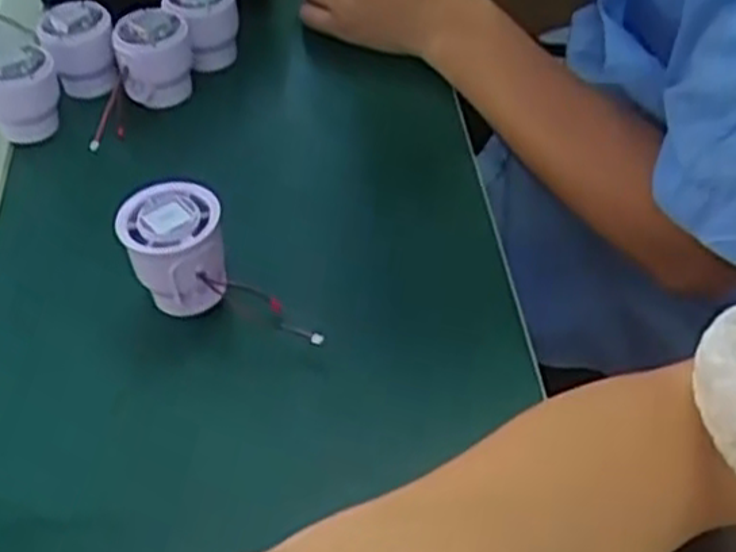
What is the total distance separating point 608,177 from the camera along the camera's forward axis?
0.571 metres

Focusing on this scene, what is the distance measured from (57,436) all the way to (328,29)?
1.161ft

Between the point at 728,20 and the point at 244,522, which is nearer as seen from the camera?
the point at 728,20

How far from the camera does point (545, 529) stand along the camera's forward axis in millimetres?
347

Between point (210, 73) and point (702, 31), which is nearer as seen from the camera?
point (702, 31)

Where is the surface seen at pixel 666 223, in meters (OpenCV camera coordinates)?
(0.165, -0.029, 0.518)

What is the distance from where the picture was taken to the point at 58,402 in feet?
1.573

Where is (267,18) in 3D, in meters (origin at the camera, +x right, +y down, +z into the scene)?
(-0.077, -0.196, 0.713)

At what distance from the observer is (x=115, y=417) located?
1.600 ft

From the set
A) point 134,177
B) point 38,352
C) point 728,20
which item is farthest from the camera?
point 134,177

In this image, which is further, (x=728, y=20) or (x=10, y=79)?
(x=10, y=79)

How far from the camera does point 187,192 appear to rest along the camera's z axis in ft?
1.604

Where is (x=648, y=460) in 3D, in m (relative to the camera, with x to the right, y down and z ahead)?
(0.112, 0.074, 0.373)

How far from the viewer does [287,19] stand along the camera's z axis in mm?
714

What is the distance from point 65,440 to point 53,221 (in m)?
0.146

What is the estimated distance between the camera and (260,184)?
670mm

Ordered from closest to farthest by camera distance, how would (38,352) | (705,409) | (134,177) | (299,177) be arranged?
(705,409) < (38,352) < (134,177) < (299,177)

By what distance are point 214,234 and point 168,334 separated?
6.7 centimetres

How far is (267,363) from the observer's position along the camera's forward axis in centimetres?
51.0

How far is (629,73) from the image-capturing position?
1.781 ft

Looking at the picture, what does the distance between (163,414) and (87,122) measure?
232 millimetres

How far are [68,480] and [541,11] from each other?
2.100ft

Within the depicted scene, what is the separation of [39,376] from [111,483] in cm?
6.7
